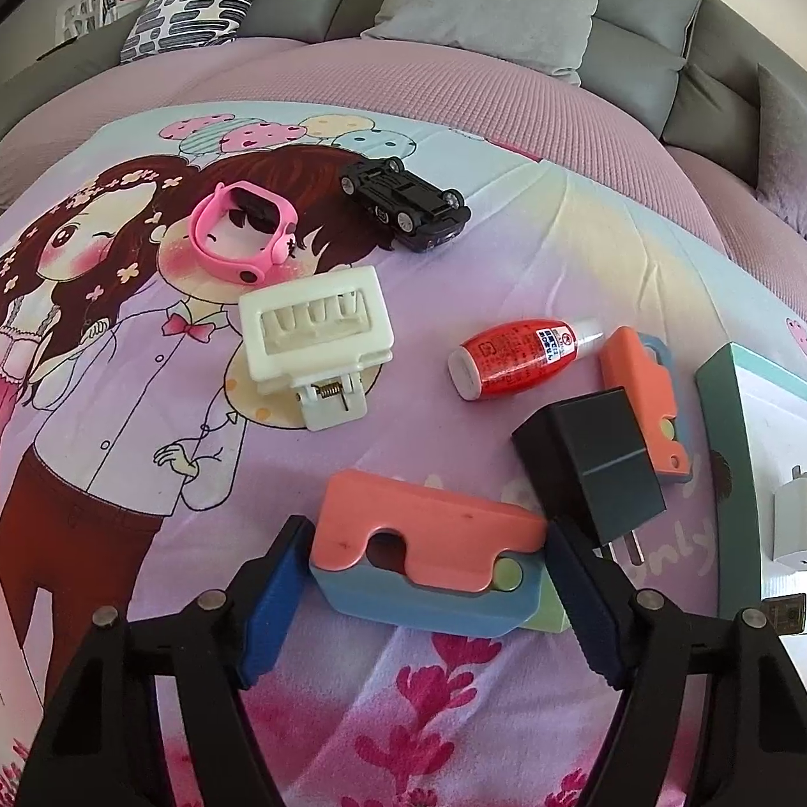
Is the orange-and-blue block at 638,391's pixel column index in the image lower than the upturned black toy car's?
a) no b) yes
a)
Which direction would be a mistaken instruction for sliding from the upturned black toy car over to the orange-and-blue block at 638,391 in this image, right or left?
a) right b) left
b)
If only the right half of the picture were kept, would the black charger be cropped out?
a) no b) yes
a)
If the photo were read like a map with north at the top, which of the upturned black toy car or the red bottle at 511,359 would be further north?
a) the upturned black toy car b) the red bottle
a)
Which half of the photo, right or left, would you crop off to keep the black charger?
a) right b) left
b)
